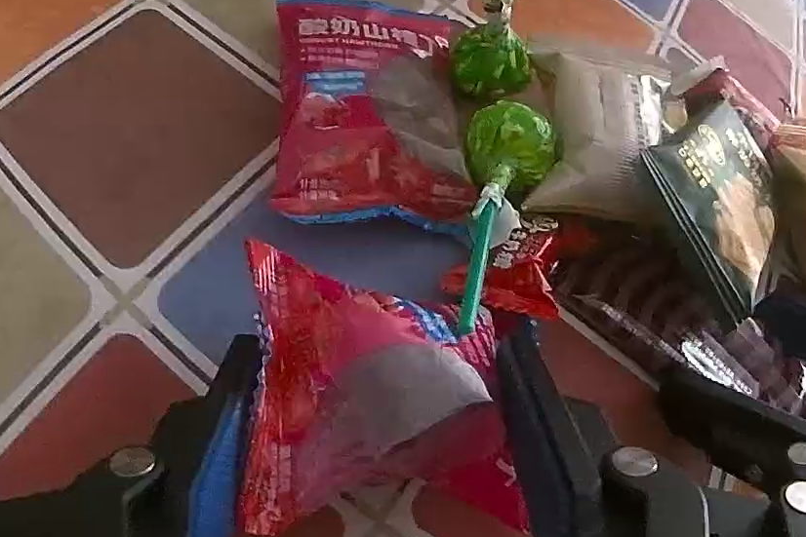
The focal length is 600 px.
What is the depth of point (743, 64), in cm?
24.5
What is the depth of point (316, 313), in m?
0.105
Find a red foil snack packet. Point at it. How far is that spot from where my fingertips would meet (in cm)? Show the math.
Where the fingertips would meet: pixel (380, 354), depth ~ 13.1 cm
Red foil snack packet: pixel (369, 121), depth ~ 15.3 cm
Forward = object depth - fingertip depth = 15.3 - 13.1 = 2.2 cm
Right of the fingertips ~ -0.3 cm
Down from the fingertips ~ -5.4 cm
Straight-line distance = sqrt(forward**2 + right**2 + down**2) = sqrt(2.2**2 + (-0.3)**2 + (-5.4)**2) = 5.8 cm
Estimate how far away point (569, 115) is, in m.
0.160
